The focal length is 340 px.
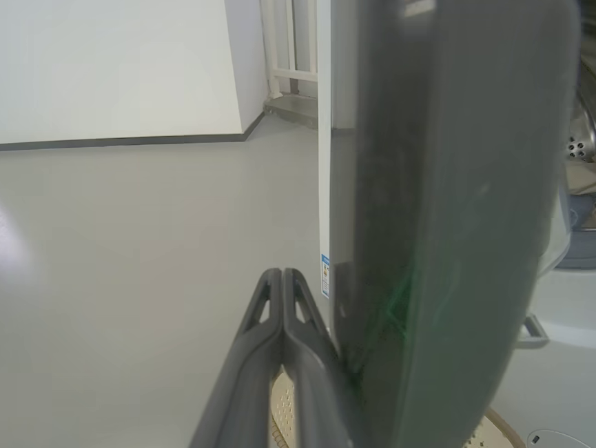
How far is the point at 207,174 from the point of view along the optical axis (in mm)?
1431

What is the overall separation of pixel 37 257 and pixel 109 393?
58.4 centimetres

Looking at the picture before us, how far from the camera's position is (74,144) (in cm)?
184.9

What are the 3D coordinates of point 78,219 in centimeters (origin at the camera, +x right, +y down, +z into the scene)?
(-76.0, -1.6, 111.6)

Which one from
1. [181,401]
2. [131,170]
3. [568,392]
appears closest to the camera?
[568,392]

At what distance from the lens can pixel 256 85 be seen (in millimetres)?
1953

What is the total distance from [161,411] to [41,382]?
9.92 inches

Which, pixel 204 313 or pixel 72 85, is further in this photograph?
pixel 72 85

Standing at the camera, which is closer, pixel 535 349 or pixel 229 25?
pixel 535 349

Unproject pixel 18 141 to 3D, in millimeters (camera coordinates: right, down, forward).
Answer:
(-1609, -473, 1799)

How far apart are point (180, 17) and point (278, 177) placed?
36.65 inches

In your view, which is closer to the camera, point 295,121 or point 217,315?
point 217,315

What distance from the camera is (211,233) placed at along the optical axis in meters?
1.01

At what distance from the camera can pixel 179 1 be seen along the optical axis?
4.926ft

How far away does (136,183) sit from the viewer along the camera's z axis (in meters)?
1.37

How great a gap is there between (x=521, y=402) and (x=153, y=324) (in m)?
0.64

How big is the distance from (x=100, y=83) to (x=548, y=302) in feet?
6.55

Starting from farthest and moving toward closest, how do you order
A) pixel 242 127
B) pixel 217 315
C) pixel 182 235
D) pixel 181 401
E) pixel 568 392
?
pixel 242 127 > pixel 182 235 > pixel 217 315 > pixel 181 401 > pixel 568 392

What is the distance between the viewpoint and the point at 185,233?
1017 millimetres

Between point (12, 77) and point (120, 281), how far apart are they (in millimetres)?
1448

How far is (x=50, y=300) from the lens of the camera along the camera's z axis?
0.77 meters

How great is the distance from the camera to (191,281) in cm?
82.2

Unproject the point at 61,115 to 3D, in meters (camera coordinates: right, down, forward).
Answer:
(-1.285, -0.590, 1.730)
